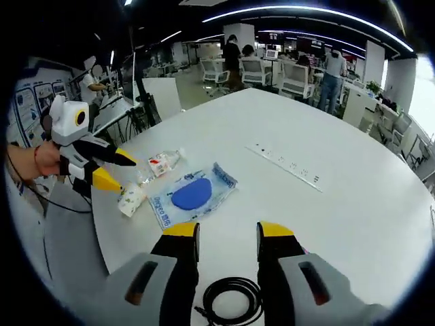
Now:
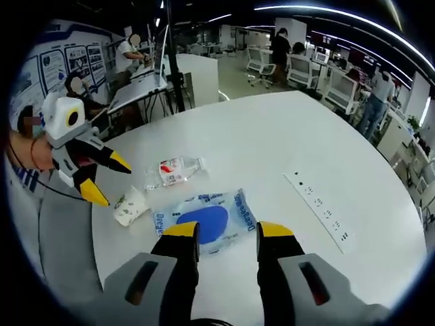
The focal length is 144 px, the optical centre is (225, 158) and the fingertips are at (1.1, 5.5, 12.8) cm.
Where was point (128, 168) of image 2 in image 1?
[132, 160]
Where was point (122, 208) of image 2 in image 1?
[124, 198]
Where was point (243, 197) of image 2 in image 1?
[219, 167]
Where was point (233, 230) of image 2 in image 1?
[217, 191]
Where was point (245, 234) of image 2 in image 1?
[227, 191]
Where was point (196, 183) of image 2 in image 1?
[180, 169]
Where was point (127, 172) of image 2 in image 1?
[131, 165]
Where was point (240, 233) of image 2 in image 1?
[224, 191]
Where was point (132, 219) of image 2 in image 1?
[134, 207]
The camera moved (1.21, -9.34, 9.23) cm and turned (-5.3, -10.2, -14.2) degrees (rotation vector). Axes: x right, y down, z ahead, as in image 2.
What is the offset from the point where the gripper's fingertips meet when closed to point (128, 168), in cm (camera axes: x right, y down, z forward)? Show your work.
Same point in image 1: (132, 160)
Lens distortion: too large to triangulate
Depth by eye ~ 20.6 cm
Right of the camera ~ -16.5 cm
Down from the camera ~ 1.7 cm
From the fingertips = (right, down, depth) - fingertips = (-16.5, 1.7, 20.6) - (1.1, 5.5, 12.8) = (-17.6, -3.8, 7.8) cm
Between the fingers? no
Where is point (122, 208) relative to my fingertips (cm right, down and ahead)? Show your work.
Same point in image 1: (124, 198)
Lens distortion: too large to triangulate
Depth by eye ~ 23.7 cm
Right of the camera ~ -22.1 cm
Down from the camera ~ 10.8 cm
From the fingertips = (right, down, depth) - fingertips = (-22.1, 10.8, 23.7) - (1.1, 5.5, 12.8) = (-23.2, 5.3, 10.9) cm
Between the fingers? no
